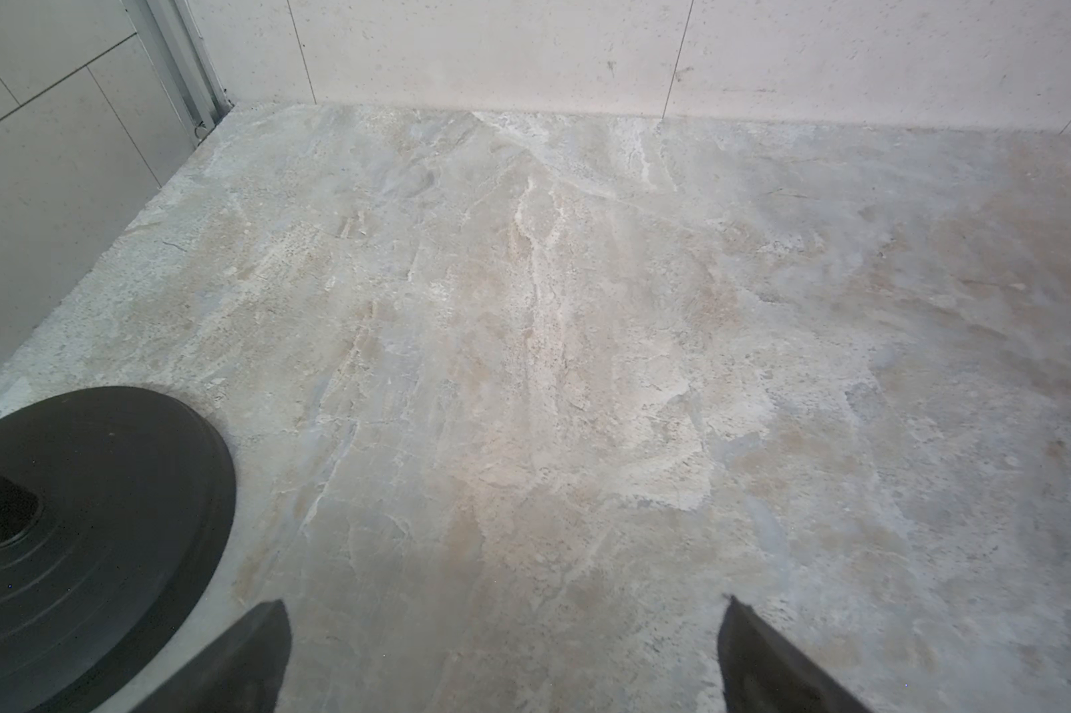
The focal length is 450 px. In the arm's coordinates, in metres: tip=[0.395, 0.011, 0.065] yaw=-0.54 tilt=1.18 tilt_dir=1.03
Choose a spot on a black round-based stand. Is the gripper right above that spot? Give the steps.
Black round-based stand: pixel (55, 530)
Going straight down, the gripper lands at: (503, 665)
Offset right in the picture: about -0.149 m
Offset up in the picture: about 0.034 m
Picture right, in the arm's axes = (cos(yaw), sin(yaw)) = (cos(-0.54), sin(-0.54)) = (0.858, -0.514)
Picture up, in the arm's axes = (-sin(yaw), cos(yaw)) = (0.514, 0.858)
Move = offset right * picture right + offset up * picture up = -0.149 * (0.858, -0.514) + 0.034 * (0.514, 0.858) = (-0.110, 0.106) m
Goal = tip + move = (0.395, 0.011) + (-0.110, 0.106) = (0.285, 0.117) m
Distance to move = sqrt((-0.110)^2 + 0.106^2) = 0.153 m
Lined up (within 0.02 m)? 0.153 >= 0.02, so no
